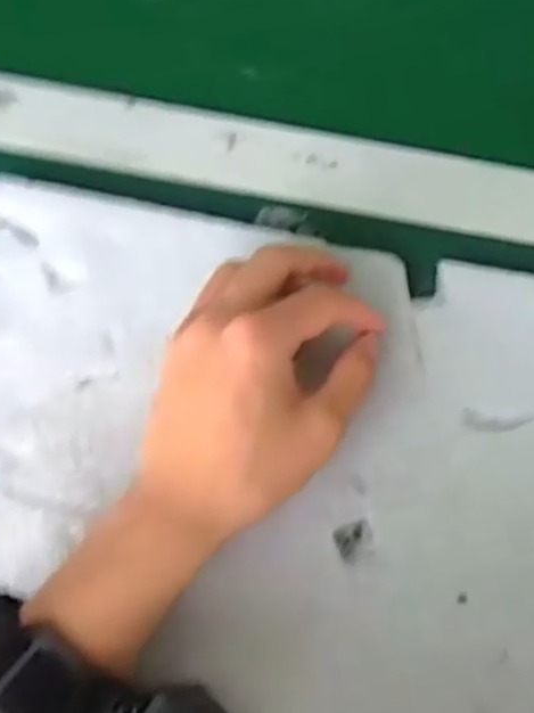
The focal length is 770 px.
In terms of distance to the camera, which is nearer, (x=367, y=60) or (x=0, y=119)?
(x=0, y=119)

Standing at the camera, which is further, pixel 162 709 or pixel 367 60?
pixel 367 60

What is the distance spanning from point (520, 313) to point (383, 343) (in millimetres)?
69

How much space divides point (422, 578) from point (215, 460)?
0.11 m

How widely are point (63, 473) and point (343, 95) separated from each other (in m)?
0.42

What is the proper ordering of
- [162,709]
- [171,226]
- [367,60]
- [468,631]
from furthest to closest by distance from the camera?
[367,60], [171,226], [468,631], [162,709]

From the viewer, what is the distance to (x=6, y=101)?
0.43m

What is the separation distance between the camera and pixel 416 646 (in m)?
0.32

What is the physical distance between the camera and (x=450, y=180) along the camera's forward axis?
0.39m

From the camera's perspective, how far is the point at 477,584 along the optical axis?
12.85 inches

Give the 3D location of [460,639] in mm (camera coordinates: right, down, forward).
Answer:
(82, 117, 321)

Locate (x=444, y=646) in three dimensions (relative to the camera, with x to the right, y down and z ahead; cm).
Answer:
(7.5, 12.0, 32.1)

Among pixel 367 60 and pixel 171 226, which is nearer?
pixel 171 226

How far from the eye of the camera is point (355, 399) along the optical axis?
0.32m

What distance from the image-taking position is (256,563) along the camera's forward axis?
33.4cm

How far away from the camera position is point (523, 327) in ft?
1.16

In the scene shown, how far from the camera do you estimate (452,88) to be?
2.067 ft

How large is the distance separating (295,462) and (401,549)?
0.07 meters

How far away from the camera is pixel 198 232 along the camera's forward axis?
0.39 meters

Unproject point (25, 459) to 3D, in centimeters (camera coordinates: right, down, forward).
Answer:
(-10.3, 4.4, 35.8)

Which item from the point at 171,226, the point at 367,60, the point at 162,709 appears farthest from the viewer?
the point at 367,60

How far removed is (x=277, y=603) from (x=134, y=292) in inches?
6.20

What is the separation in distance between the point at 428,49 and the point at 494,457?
0.42m
